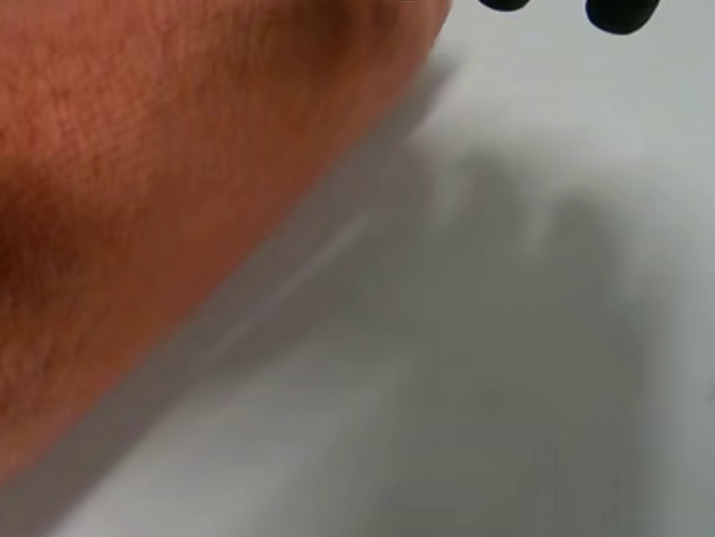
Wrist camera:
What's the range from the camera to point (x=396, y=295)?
17.0 centimetres
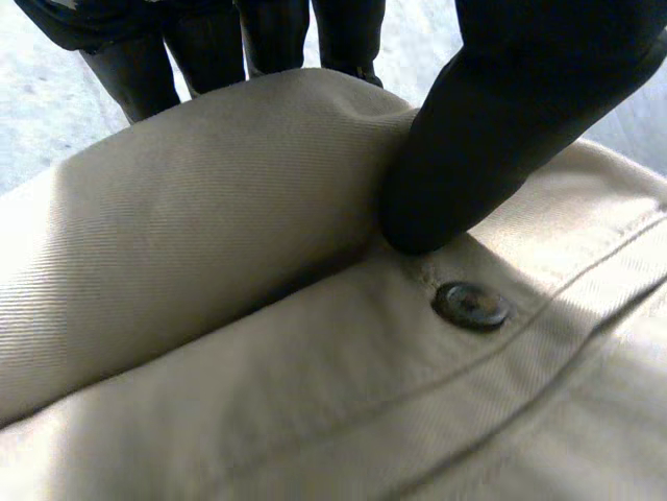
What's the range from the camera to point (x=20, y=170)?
50.2 centimetres
